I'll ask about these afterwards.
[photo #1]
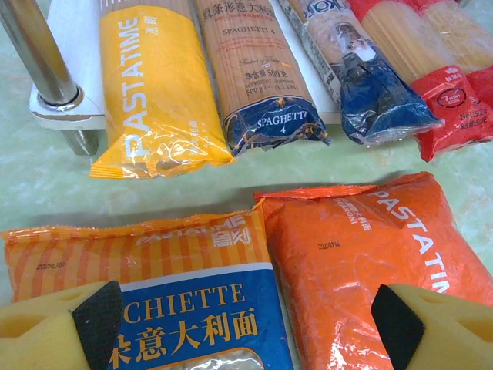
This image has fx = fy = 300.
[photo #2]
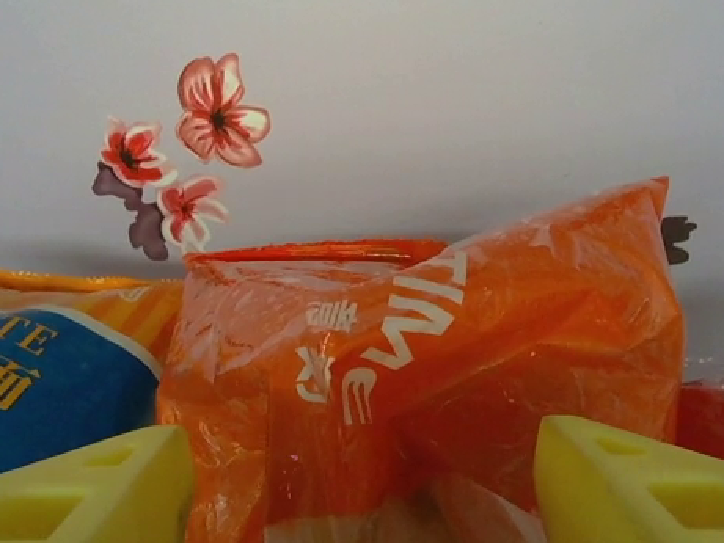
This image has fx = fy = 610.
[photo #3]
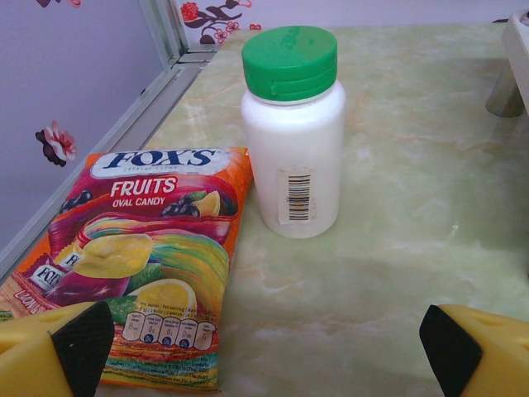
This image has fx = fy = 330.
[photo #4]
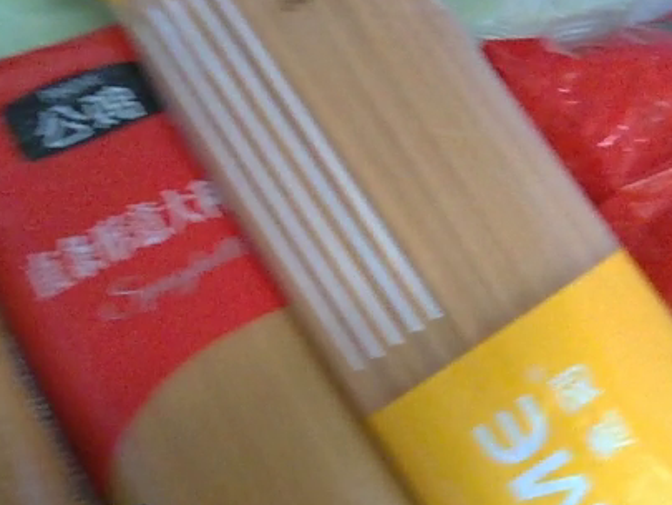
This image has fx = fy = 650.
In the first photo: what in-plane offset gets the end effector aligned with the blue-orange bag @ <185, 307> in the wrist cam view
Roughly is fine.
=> left 2 in and down 3 in
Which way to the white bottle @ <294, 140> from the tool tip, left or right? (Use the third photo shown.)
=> right
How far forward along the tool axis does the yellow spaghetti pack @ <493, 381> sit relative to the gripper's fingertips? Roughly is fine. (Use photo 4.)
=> 2 in
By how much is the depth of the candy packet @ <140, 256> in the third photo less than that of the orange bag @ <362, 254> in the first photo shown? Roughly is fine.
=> 2 in
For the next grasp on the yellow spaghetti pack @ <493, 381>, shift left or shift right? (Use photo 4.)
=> right
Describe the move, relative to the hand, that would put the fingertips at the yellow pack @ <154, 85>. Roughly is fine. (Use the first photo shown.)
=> left 3 in, up 1 in and forward 6 in
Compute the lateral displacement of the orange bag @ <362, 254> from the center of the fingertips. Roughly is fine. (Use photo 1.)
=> right 3 in
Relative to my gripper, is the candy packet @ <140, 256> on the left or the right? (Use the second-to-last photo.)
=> left
